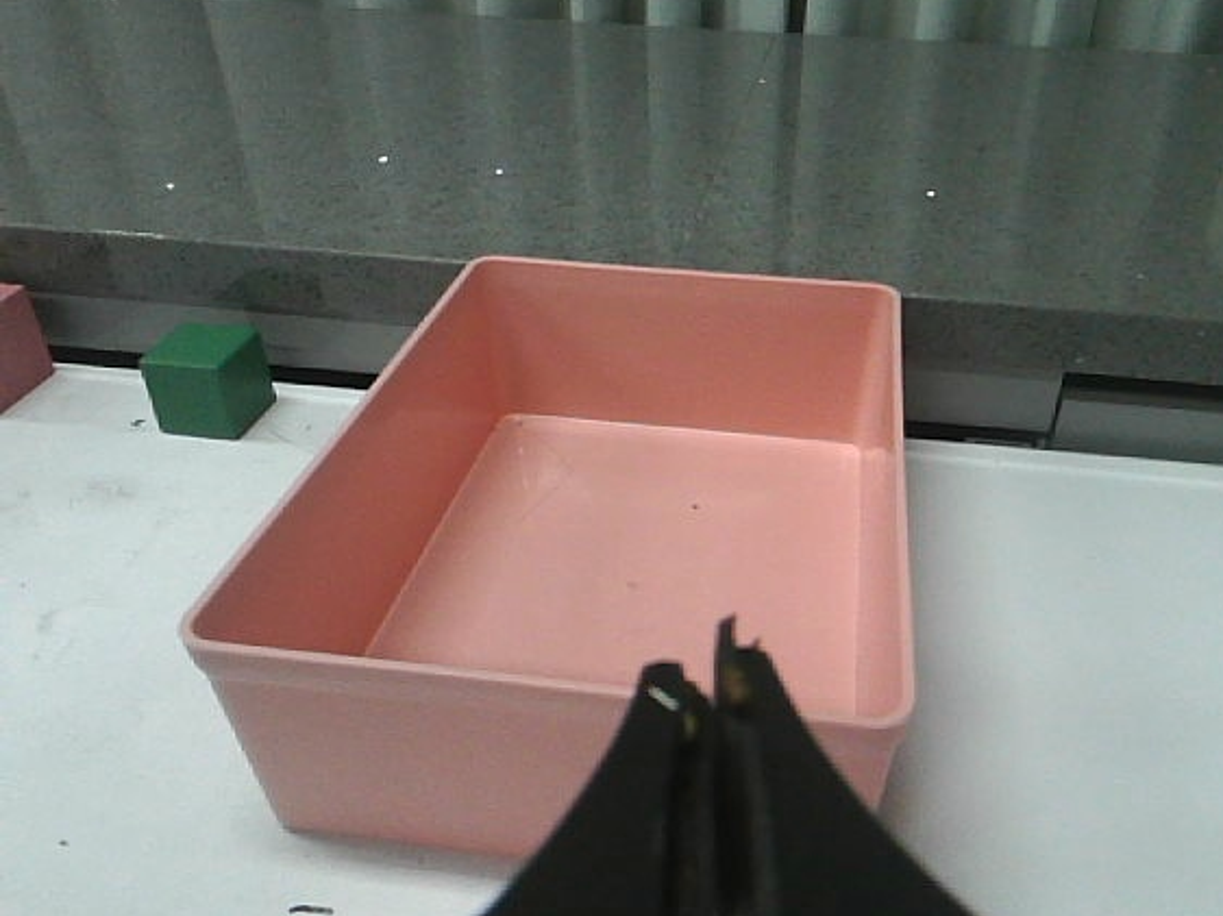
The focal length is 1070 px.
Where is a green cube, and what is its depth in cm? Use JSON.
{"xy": [205, 373], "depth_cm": 60.2}
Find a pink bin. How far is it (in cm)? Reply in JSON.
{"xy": [601, 460], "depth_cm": 60.6}
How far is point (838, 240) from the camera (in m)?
0.659
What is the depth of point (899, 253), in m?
0.641
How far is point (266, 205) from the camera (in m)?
0.681
